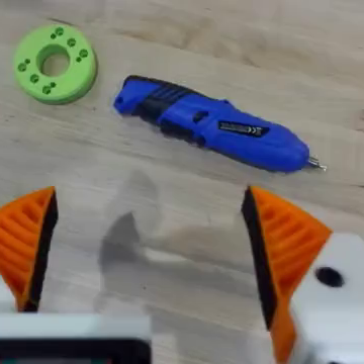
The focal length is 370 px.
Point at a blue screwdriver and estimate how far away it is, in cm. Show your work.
Location: (214, 111)
Opposite edges: (121, 89), (319, 163)
Size in the image = sqrt((319 - 121)^2 + (163 - 89)^2) = 211 px
Physical size ≈ 22.7 cm
Distance from the camera = focal length * physical size / size in the image = 370 * 22.7 / 211 = 39.8 cm
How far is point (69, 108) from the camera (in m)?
0.419
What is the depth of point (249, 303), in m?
0.385
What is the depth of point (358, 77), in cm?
41.9
